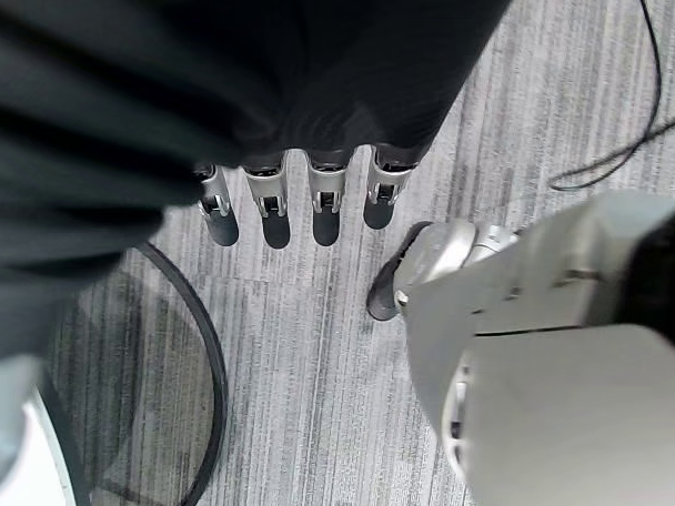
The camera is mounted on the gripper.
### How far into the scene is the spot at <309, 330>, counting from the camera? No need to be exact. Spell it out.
Sixty centimetres

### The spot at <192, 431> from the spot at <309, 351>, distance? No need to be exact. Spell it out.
Twenty-seven centimetres

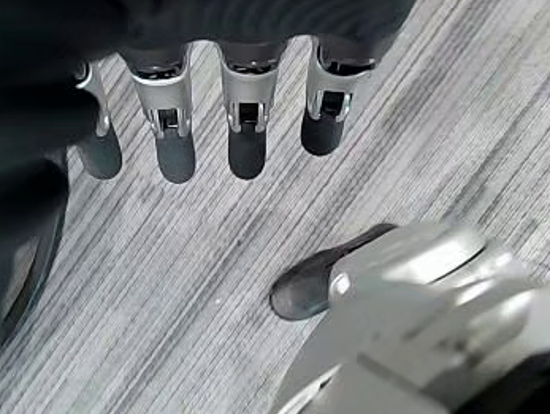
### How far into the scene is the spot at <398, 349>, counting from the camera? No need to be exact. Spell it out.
Twenty centimetres

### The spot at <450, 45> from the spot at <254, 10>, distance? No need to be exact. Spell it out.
Fifty-seven centimetres

